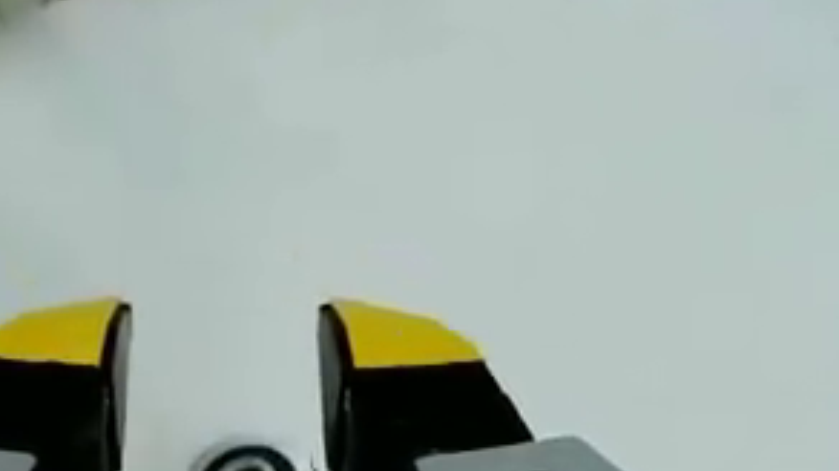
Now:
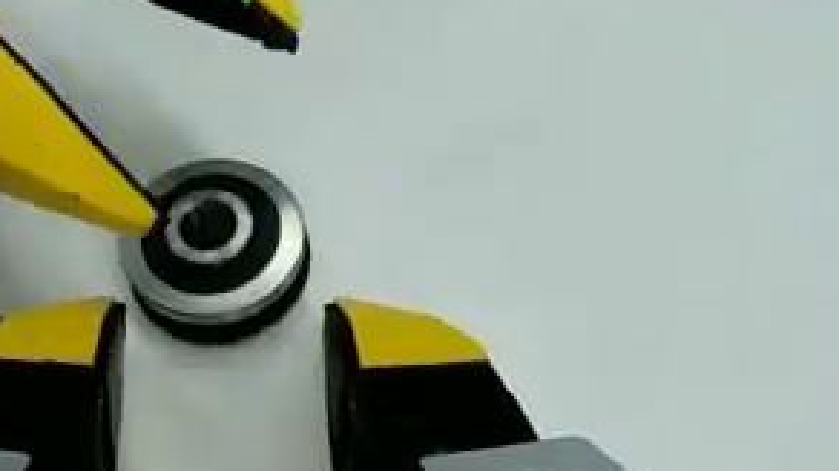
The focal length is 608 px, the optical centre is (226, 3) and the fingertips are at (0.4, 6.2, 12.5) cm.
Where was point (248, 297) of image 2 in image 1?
out of view
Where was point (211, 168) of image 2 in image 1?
[247, 441]
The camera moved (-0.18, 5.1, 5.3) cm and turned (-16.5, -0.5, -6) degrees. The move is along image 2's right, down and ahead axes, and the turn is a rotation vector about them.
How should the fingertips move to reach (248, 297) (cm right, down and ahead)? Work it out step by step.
Same point in image 1: out of view, so can't triangulate
Estimated depth: about 11.4 cm
Right of the camera: about 0.5 cm
Down from the camera: about 6.0 cm
Offset = (right, down, depth) - fingertips = (0.5, 6.0, 11.4) - (0.4, 6.2, 12.5) = (0.1, -0.2, -1.1) cm
Between the fingers? yes
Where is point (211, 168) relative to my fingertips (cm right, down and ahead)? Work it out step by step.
Same point in image 1: (247, 441)
Lens distortion: too large to triangulate
Estimated depth: about 14.0 cm
Right of the camera = (x - centre x) * depth / focal length = (211 - 226) * 14.0 / 608 = -0.3 cm
Down from the camera = (y - centre y) * depth / focal length = (168 - 3) * 14.0 / 608 = 3.8 cm
Offset = (right, down, depth) - fingertips = (-0.3, 3.8, 14.0) - (0.4, 6.2, 12.5) = (-0.7, -2.4, 1.5) cm
Between the fingers? no
